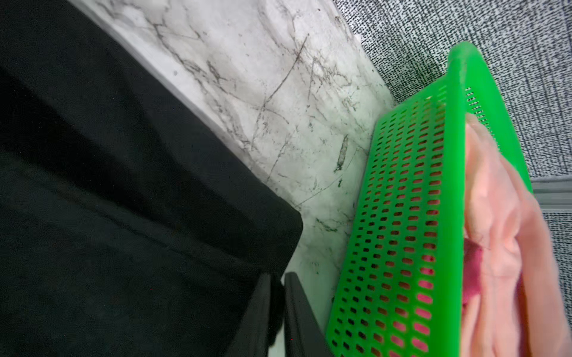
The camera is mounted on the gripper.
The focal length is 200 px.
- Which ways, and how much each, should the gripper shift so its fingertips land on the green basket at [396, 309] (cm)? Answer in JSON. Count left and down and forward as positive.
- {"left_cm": -7, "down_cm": 4, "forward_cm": 2}
